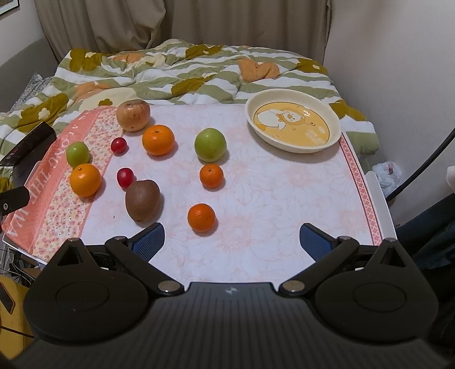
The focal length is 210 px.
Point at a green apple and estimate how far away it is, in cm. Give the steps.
Location: (210, 141)
Opposite edges: (202, 130), (217, 159)
Size in the image = √((217 − 202)² + (159 − 130)²) = 33 px
Actual size ≈ 5.3 cm
Distance = focal length × actual size / size in the image = 210 × 5.3 / 33 = 33.7 cm
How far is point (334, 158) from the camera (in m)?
0.367
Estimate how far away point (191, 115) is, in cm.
43.5
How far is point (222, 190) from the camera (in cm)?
32.3
